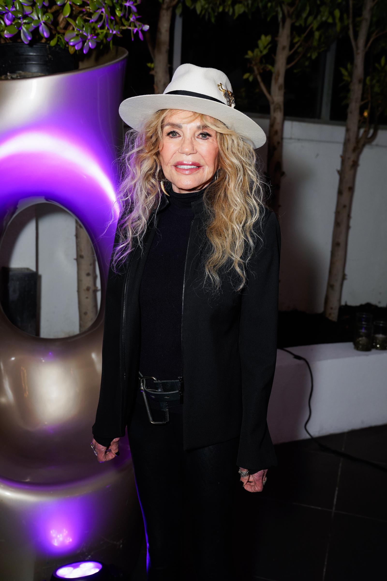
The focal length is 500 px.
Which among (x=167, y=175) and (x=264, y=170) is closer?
(x=167, y=175)

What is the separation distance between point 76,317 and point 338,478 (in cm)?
187

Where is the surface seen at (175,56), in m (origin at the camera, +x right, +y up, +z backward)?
(-0.14, 1.77, -3.77)

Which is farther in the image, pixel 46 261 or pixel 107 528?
pixel 46 261

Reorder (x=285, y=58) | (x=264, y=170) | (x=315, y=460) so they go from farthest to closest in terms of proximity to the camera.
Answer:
(x=264, y=170) > (x=285, y=58) > (x=315, y=460)

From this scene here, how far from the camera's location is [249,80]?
12.6 feet

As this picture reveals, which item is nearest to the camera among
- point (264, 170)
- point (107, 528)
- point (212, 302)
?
point (212, 302)

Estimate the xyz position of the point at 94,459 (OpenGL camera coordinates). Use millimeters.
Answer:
(-331, -563, -1655)

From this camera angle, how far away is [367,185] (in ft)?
14.0

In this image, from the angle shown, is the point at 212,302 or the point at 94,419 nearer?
the point at 212,302

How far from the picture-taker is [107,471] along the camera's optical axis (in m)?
1.60

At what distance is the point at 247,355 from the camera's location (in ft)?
3.94

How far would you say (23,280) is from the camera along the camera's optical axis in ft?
8.54

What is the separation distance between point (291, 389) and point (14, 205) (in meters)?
1.73

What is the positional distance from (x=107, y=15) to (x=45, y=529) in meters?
1.64

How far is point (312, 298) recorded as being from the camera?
4250 millimetres

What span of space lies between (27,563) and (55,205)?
215 centimetres

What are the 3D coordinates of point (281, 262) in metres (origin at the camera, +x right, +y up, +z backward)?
(0.71, 0.23, -4.00)

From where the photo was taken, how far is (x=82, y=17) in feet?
5.37

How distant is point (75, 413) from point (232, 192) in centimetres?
100

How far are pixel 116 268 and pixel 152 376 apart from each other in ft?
1.00

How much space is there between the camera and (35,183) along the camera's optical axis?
1608 millimetres

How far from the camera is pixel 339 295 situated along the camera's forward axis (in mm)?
3627
